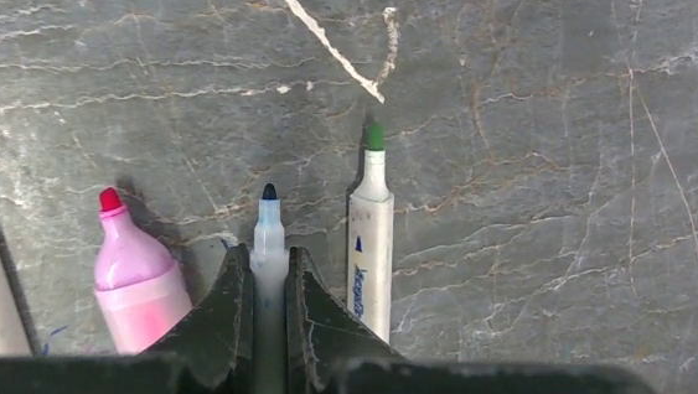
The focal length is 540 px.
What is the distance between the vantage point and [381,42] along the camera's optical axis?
0.482 ft

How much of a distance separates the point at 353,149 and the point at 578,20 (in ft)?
0.237

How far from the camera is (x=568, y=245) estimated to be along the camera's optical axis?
178 mm

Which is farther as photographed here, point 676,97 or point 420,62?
point 676,97

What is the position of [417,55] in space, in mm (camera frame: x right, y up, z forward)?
(18, 39, 150)

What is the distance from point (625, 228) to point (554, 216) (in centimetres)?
2.5

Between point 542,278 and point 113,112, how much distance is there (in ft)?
0.458

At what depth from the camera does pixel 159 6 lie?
13.1cm

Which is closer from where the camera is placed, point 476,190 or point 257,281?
point 257,281

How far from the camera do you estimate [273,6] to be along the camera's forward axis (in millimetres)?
138

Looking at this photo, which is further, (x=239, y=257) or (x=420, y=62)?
(x=420, y=62)

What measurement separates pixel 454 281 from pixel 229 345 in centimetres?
10.5

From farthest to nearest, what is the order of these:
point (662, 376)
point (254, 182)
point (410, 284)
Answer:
point (662, 376)
point (410, 284)
point (254, 182)

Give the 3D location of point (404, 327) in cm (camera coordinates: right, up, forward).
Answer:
(1.7, -4.1, 17.3)

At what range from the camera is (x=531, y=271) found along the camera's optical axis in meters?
0.178

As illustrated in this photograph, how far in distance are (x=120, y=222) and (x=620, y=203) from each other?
0.493 ft

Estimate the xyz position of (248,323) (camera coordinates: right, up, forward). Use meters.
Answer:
(-0.018, -0.022, 0.092)

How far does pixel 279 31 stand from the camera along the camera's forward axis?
5.50 inches

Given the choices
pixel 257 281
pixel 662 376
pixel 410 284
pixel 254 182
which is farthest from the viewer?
pixel 662 376

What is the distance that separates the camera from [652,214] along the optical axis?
18.2 centimetres

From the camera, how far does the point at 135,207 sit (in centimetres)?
14.3

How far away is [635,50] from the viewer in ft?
0.542

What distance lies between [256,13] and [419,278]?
0.092 m
